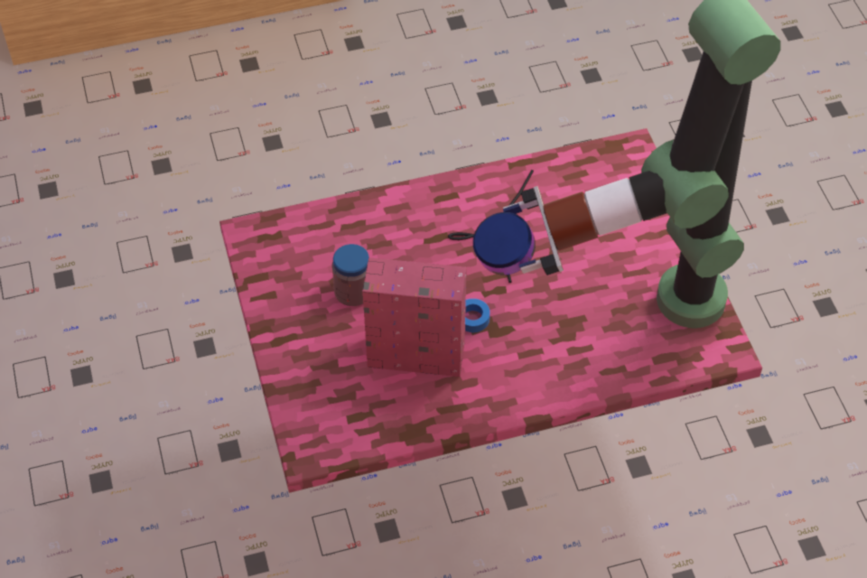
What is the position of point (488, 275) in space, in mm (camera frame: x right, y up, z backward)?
(90, 22, -2635)

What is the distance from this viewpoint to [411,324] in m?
2.42

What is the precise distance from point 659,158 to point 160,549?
150.5cm

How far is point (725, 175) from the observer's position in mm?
2292

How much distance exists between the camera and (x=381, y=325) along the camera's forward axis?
2.43 meters

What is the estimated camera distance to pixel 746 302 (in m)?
3.56

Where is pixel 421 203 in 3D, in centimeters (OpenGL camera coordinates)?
(-2.1, 14.6, -272.5)

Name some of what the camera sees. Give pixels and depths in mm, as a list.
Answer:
- box [414,316]: 2397 mm

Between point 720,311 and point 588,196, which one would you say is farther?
point 720,311

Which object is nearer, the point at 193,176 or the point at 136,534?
the point at 136,534

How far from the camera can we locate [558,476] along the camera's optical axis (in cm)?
329.8

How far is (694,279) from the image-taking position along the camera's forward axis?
2.50 meters

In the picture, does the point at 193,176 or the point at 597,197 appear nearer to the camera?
the point at 597,197

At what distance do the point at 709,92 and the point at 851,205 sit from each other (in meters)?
1.73

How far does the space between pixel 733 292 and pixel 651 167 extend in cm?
144.2

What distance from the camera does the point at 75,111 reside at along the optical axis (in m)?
3.90

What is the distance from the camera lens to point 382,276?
2.38 metres

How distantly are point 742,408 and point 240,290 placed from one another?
1273 mm
